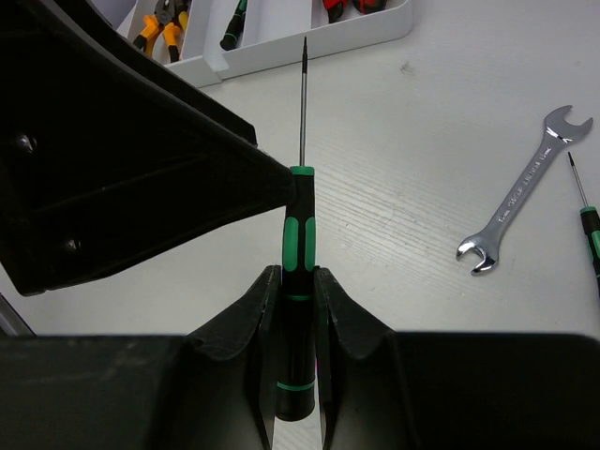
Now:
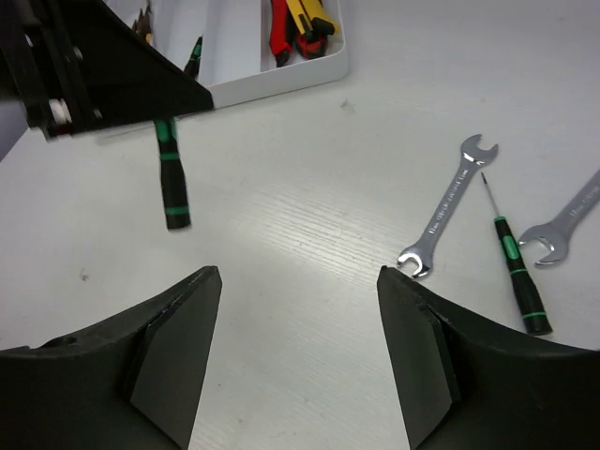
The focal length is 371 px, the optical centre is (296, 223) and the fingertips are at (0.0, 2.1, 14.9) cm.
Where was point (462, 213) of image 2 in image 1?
[540, 199]
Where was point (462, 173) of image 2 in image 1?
[544, 153]
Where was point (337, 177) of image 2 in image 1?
[391, 151]
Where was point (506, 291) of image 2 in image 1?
[589, 295]
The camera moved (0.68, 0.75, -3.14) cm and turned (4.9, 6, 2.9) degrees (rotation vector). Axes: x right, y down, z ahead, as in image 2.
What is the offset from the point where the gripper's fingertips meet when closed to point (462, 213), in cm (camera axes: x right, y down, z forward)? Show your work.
Same point in image 1: (540, 199)
Lens distortion: small, but the shift is too small to rely on once the turn is undone
Depth ≈ 32.7 cm
Right of the camera ≈ 14.8 cm
Down from the camera ≈ -0.9 cm
Offset = (right, down, depth) − fingertips = (14.8, -0.9, 32.7) − (0.0, 2.1, 14.9) = (14.8, -3.0, 17.8) cm
Is that point where the fingertips would close? no
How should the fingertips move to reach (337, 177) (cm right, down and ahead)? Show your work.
Same point in image 1: (391, 151)
Lens distortion: small, but the shift is too small to rely on once the turn is undone
Depth ≈ 37.8 cm
Right of the camera = (x − centre x) × depth ÷ focal length = (337 − 296) × 37.8 ÷ 371 = 4.2 cm
Down from the camera = (y − centre y) × depth ÷ focal length = (177 − 223) × 37.8 ÷ 371 = -4.7 cm
Offset = (right, down, depth) − fingertips = (4.2, -4.7, 37.8) − (0.0, 2.1, 14.9) = (4.2, -6.8, 22.9) cm
Is that point where the fingertips would close? no
